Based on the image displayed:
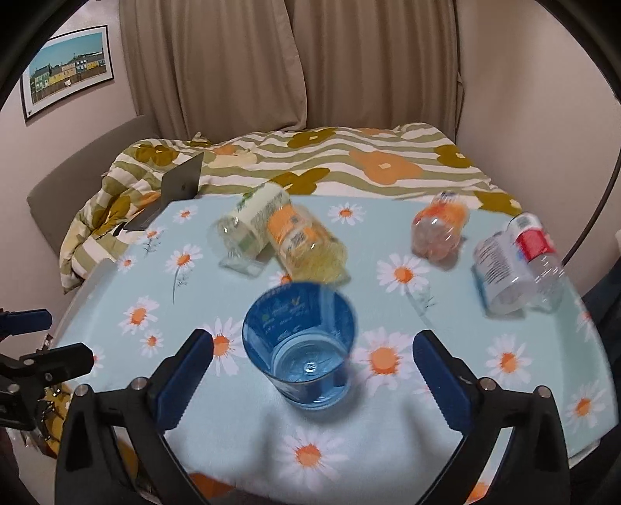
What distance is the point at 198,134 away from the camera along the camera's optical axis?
4.670 ft

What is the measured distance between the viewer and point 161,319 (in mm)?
237

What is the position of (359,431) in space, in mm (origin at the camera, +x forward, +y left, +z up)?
(148, -37, -128)

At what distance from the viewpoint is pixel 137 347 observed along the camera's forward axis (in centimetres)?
21.0

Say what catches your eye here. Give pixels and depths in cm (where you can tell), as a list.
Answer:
- clear blue plastic cup (300,348)
- daisy-print tablecloth (387,439): 13.9 cm
- laptop (174,190): 70.4 cm

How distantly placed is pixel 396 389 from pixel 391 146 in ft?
3.674

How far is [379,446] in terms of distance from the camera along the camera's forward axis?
0.448ft

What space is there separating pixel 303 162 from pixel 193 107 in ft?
3.617

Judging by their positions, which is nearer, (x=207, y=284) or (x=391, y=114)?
(x=207, y=284)

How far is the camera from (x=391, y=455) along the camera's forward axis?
12.9 centimetres

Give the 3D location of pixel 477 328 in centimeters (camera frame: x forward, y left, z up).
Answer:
(19.3, -16.9, -6.5)

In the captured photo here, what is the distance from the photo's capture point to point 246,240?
25.9 centimetres

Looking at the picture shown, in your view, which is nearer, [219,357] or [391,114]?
[219,357]

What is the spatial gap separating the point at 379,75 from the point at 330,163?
89.8cm

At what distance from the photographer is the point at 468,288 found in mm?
227

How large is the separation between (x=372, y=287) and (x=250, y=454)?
0.199 m

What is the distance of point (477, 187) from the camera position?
24.41 inches

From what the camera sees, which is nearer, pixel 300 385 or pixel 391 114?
pixel 300 385
